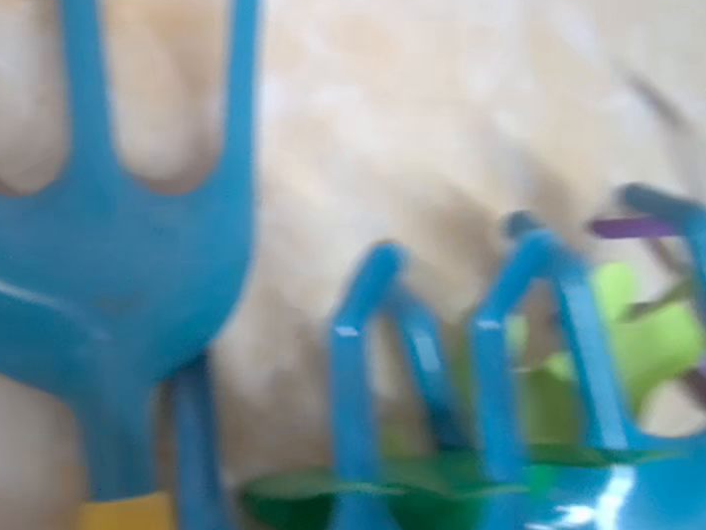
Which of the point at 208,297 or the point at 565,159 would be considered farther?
the point at 565,159

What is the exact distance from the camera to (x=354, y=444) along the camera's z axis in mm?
137

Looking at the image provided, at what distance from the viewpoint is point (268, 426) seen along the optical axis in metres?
0.153

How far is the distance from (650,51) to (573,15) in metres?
0.038

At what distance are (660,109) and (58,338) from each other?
0.232 meters

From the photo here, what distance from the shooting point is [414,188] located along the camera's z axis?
19.7 cm

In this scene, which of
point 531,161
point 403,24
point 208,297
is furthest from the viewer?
point 531,161

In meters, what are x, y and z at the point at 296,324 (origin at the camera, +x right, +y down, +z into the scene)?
(-0.014, 0.014, 0.163)

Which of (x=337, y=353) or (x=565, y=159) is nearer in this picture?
(x=337, y=353)

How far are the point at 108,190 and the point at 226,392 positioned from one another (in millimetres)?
50

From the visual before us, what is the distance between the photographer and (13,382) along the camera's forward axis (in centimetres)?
11.9

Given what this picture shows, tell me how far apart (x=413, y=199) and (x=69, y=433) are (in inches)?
4.39

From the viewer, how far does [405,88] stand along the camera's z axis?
20.3cm

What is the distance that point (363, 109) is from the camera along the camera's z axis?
0.630 feet

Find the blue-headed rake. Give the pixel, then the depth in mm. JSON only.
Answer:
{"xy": [83, 270], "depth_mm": 116}

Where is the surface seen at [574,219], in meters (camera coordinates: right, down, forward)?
(0.063, -0.012, 0.235)

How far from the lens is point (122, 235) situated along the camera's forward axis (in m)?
0.123

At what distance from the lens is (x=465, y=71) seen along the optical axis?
22.0 centimetres
